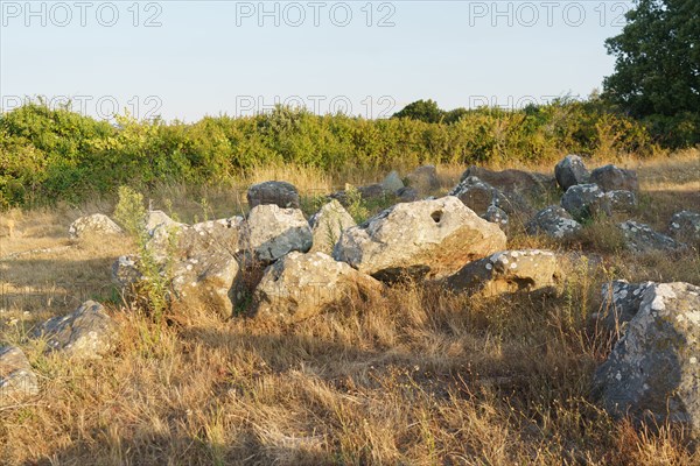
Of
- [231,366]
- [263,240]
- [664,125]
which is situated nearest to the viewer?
[231,366]

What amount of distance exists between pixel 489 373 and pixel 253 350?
182 cm

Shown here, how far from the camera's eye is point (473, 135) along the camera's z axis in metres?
15.7

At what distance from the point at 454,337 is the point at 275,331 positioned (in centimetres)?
152

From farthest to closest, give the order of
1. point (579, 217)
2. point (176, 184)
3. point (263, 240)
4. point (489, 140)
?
point (489, 140), point (176, 184), point (579, 217), point (263, 240)

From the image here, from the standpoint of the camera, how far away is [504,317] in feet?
15.1

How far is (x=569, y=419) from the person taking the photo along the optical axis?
10.5ft

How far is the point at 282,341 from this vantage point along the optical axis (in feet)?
15.4

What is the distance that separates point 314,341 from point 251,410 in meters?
1.12

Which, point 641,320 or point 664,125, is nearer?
point 641,320

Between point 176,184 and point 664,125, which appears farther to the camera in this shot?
point 664,125

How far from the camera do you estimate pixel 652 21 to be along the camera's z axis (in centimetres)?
2169

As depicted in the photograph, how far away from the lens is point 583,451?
306 cm

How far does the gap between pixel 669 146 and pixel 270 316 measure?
58.2 ft

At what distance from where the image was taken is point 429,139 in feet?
52.5

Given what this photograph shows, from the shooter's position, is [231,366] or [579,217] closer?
[231,366]

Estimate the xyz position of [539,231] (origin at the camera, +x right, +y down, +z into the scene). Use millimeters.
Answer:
(2528, -23, 7520)

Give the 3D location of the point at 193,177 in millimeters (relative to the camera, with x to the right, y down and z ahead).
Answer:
(-3813, -1347, 13703)

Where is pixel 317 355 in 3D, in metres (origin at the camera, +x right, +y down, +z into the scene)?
(-0.25, 0.98, 4.47)

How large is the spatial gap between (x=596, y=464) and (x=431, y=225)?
305 centimetres

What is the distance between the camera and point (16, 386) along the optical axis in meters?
3.84

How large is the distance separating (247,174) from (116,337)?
9.77 metres

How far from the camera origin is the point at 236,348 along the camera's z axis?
14.8ft
